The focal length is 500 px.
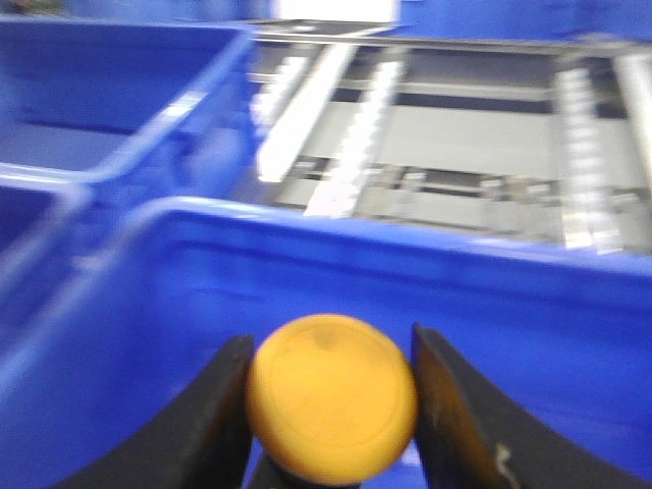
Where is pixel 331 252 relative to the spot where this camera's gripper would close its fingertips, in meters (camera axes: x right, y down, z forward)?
(0.001, -0.020, 0.209)

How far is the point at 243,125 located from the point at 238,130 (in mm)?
13

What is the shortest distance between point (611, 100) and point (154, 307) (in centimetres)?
79.5

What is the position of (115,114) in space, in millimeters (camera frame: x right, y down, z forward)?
(-305, -170, 716)

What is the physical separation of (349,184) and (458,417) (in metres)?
0.547

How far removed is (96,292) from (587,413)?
0.346 meters

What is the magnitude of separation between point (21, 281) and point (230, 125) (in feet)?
1.002

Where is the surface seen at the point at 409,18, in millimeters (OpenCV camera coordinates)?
(181, -490, 1144)

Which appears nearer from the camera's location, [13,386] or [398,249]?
[13,386]

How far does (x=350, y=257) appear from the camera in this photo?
325 millimetres

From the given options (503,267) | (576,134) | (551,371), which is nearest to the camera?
(503,267)

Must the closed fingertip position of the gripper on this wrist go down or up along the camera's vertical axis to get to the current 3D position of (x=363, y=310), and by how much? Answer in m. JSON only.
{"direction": "down", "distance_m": 0.023}

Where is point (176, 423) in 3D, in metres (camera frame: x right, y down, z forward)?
(-0.024, 0.030, 0.078)

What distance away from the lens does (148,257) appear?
33.6 cm

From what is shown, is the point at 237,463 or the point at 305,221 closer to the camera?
the point at 237,463

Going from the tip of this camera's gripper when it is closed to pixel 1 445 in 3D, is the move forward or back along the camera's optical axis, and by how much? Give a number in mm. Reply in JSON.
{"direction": "forward", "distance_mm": 122}

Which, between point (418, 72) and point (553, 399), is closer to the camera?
point (553, 399)

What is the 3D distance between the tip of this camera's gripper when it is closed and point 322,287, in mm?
234

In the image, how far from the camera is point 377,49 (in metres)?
0.890

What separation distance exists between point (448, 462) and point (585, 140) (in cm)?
70.0

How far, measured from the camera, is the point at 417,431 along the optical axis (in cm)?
11.0

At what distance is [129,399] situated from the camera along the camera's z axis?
339 millimetres

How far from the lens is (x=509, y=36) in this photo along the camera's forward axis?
3.701 ft

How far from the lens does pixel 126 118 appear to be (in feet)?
2.343

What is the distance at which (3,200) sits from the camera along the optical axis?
378 mm

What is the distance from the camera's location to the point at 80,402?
29.0 cm

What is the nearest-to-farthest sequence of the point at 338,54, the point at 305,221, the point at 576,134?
the point at 305,221 < the point at 576,134 < the point at 338,54
